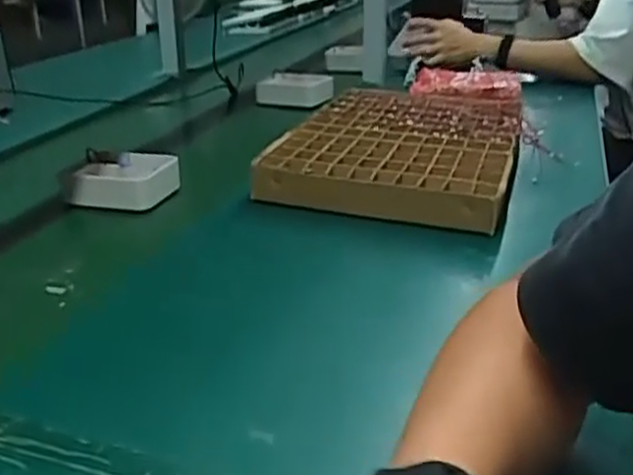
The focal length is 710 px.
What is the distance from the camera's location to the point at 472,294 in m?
0.696

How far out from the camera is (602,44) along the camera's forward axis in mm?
1324

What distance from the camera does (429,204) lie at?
30.20 inches

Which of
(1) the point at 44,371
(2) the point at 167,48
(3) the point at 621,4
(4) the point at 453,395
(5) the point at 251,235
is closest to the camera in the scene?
(4) the point at 453,395

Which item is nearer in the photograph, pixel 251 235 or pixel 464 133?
pixel 251 235

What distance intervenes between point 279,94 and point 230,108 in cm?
14.8

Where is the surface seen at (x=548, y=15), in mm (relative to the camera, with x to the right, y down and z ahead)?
(587, -563, 1808)

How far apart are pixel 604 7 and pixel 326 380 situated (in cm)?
98.6

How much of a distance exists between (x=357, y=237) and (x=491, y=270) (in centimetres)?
15.0

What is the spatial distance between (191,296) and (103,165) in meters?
0.256

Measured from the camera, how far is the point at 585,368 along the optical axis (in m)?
0.321

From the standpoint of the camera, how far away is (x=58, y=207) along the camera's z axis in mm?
861

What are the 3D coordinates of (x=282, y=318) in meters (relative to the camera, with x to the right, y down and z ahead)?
(-0.033, 0.078, 0.687)

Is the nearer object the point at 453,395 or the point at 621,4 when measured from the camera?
the point at 453,395

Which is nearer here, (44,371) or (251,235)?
(44,371)

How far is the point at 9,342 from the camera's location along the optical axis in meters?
0.647

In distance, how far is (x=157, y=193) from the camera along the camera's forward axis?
0.864 m

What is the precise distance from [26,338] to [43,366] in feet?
0.102

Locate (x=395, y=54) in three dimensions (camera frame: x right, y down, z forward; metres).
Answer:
(0.165, -0.386, 1.502)

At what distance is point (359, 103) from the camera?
43.33 inches

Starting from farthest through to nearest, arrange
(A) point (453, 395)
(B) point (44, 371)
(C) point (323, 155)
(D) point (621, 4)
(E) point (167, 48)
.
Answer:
(E) point (167, 48) → (D) point (621, 4) → (C) point (323, 155) → (B) point (44, 371) → (A) point (453, 395)

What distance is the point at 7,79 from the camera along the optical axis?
121.5 cm

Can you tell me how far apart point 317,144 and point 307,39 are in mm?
1630
